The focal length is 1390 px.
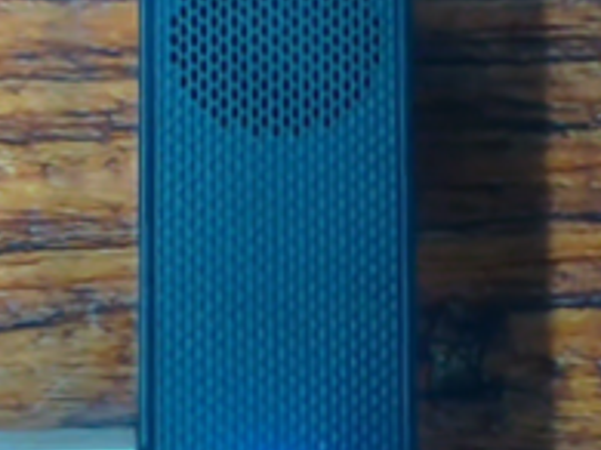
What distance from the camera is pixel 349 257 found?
29.4cm

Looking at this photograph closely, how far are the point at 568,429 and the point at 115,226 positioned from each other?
0.419 feet

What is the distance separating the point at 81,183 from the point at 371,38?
3.53 inches

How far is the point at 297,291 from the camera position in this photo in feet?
0.965

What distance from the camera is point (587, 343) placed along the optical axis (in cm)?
36.2

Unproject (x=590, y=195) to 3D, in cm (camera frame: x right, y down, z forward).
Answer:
(7.6, -0.8, 36.5)

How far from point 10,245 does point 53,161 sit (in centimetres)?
2.3

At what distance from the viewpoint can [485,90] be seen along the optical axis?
0.363m

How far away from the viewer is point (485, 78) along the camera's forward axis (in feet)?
1.191

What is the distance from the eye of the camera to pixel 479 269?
35.9cm

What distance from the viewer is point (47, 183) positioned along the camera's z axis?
0.345m

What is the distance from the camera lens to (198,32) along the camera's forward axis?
297 mm

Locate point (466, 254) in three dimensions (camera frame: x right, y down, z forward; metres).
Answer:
(0.043, 0.008, 0.359)

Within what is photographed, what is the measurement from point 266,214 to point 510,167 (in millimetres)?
93

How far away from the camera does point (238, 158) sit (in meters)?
0.295

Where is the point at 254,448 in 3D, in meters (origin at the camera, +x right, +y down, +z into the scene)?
(-0.010, 0.047, 0.292)
